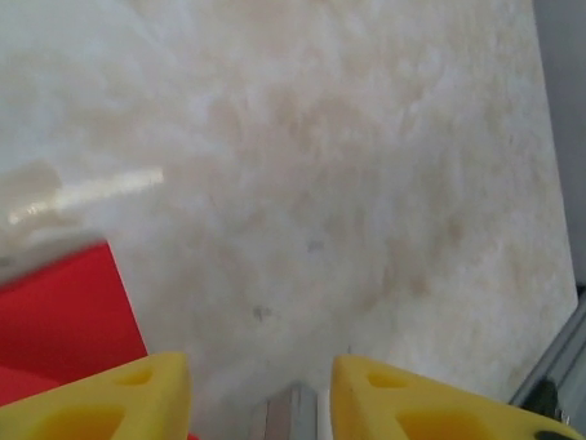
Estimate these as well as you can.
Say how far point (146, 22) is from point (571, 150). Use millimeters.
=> 598 mm
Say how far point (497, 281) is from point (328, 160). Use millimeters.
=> 248 mm
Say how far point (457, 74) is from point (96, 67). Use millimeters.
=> 323 mm
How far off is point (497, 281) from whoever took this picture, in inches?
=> 18.4 in
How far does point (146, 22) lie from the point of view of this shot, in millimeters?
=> 214 mm
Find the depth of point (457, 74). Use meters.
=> 0.428 m
